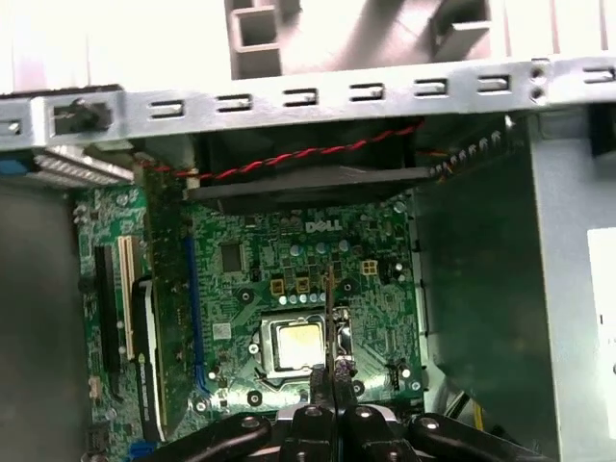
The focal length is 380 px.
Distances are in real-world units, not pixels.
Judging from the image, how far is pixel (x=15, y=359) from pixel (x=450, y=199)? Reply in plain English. It's about 26.5 cm.
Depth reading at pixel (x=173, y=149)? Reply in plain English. Maybe 15.0 cm.
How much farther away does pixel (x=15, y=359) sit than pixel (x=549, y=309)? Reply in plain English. Roughly 7.1 cm.
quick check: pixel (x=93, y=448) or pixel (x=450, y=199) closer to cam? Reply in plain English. Pixel (x=450, y=199) is the nearer one.
